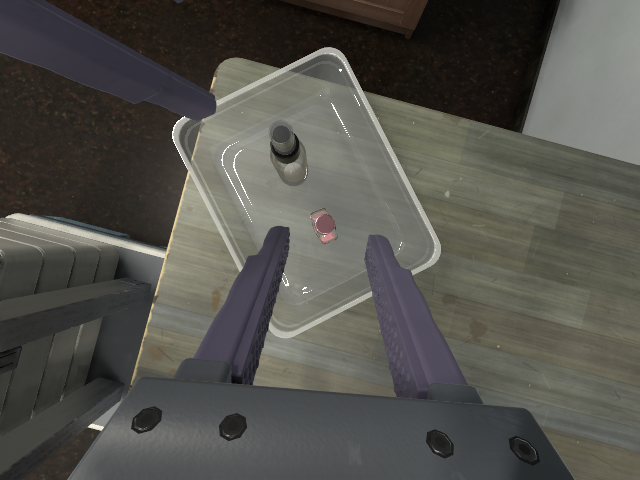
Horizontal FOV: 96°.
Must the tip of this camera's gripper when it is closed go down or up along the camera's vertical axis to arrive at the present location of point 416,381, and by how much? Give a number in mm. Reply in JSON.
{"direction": "down", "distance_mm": 35}

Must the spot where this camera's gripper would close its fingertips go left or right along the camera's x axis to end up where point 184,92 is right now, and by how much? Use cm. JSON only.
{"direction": "left", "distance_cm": 7.3}

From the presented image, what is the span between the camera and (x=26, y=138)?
1.07 metres

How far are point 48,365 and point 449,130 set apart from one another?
983 millimetres

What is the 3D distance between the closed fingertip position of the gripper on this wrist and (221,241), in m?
0.23

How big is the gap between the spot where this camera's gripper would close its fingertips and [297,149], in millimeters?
118

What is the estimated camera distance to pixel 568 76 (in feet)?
2.87

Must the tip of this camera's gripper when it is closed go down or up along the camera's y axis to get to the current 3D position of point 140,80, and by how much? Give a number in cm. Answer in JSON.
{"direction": "up", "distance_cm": 7.0}

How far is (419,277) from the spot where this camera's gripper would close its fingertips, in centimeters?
22.7

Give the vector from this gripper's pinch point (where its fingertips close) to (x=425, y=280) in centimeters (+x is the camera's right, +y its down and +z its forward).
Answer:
(12.5, 4.8, 18.9)

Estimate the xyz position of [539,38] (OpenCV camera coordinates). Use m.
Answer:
(0.810, -0.743, 1.071)

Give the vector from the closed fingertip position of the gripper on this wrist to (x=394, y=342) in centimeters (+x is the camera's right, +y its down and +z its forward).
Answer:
(2.0, 3.2, -7.1)

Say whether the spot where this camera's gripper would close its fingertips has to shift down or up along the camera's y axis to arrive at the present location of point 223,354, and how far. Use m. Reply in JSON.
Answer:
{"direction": "down", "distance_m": 0.029}

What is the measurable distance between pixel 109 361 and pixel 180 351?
2.311ft

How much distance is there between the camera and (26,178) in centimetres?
107.1

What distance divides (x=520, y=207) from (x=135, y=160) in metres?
1.20

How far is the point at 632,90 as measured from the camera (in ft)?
2.15

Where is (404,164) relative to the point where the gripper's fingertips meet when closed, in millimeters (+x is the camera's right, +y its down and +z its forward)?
(100, -95, 190)

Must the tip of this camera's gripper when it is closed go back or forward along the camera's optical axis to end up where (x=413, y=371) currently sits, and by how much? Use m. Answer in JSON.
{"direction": "back", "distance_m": 0.089}

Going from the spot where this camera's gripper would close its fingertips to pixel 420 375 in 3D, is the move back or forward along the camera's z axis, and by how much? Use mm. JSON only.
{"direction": "back", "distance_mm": 90}
